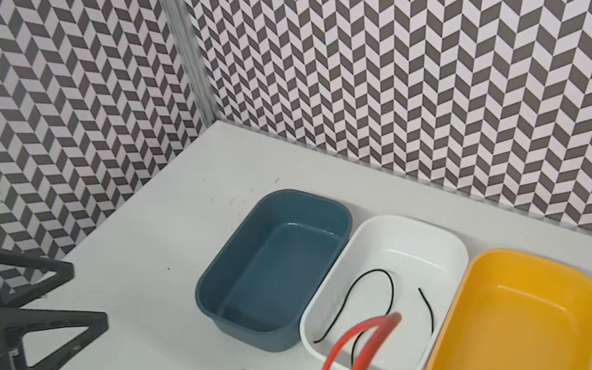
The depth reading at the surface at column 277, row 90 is 90.4 cm.
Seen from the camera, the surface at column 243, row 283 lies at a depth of 71.1 cm.
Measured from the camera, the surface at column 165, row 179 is 94.9 cm away.
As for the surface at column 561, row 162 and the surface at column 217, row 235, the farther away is the surface at column 217, row 235.
